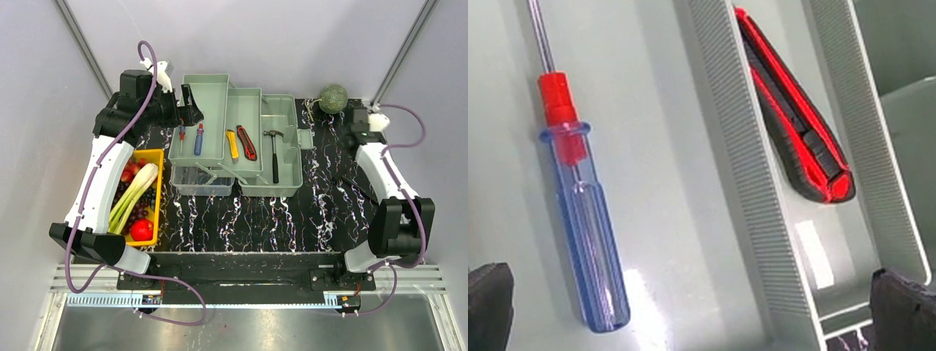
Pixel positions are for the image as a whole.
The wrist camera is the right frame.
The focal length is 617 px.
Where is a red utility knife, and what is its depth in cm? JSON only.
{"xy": [796, 123], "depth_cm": 39.5}
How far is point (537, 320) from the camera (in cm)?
27.8
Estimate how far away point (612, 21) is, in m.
0.305
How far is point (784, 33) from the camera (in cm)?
41.3
